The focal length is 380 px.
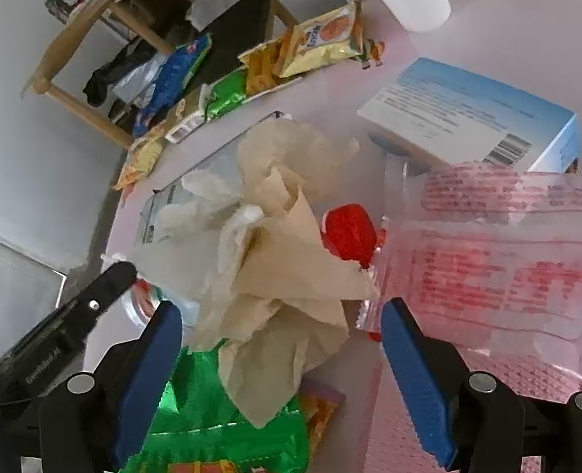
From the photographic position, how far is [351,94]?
0.321 m

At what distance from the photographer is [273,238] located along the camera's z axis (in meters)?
0.175

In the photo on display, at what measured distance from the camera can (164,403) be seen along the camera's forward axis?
25.3 cm

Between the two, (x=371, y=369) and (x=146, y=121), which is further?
(x=146, y=121)

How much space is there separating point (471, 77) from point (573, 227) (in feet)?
0.432

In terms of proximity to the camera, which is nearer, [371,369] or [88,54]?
[371,369]

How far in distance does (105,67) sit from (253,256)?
1.524 meters

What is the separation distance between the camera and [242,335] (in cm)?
19.0

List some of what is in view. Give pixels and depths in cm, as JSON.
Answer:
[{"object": "pink-printed zip bag", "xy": [507, 265], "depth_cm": 13.6}, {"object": "small red wrapper", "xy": [349, 231], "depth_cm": 21.2}, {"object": "green snack wrapper", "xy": [210, 433], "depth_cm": 21.2}, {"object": "blue-and-white box", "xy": [470, 117], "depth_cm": 19.1}]

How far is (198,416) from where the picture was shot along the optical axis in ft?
0.743

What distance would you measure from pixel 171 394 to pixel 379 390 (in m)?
0.155

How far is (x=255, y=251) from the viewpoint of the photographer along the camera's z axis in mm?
180

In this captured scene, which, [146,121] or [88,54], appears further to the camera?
[88,54]

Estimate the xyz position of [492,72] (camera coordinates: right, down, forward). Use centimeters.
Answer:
(15.0, -11.9, 23.6)

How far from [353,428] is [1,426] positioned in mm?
178

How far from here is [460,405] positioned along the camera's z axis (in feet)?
0.242

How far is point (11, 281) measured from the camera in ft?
5.152

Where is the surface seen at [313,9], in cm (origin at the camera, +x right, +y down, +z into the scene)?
(8.8, -83.3, 123.4)
